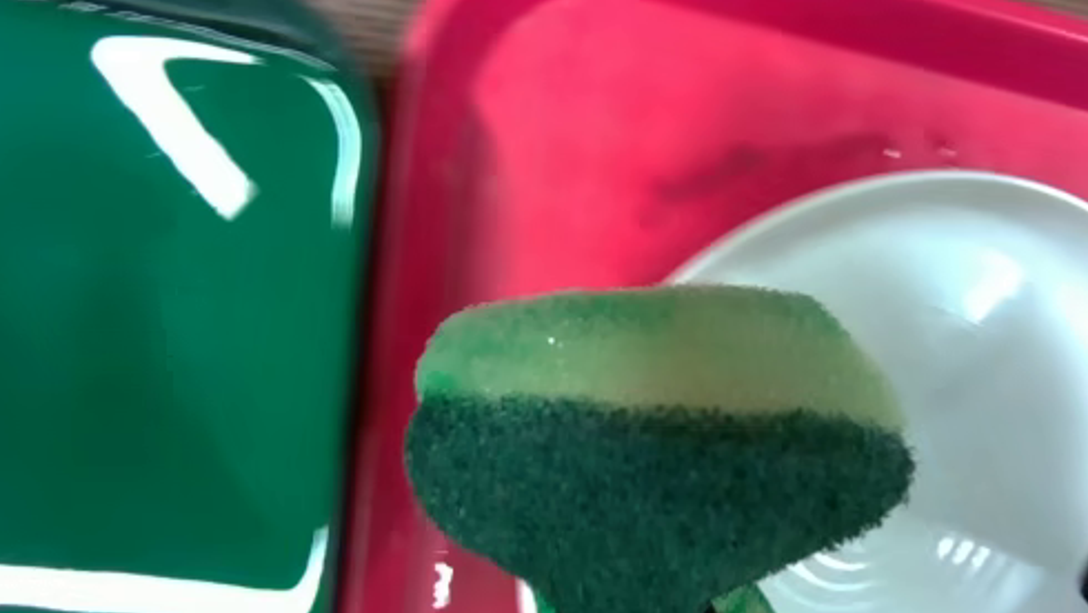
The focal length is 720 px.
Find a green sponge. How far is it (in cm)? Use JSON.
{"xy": [656, 447], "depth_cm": 6.9}
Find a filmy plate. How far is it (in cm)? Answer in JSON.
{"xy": [1018, 309], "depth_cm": 19.3}
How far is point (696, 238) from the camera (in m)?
0.18
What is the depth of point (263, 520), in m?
0.17
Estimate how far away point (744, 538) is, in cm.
7.1
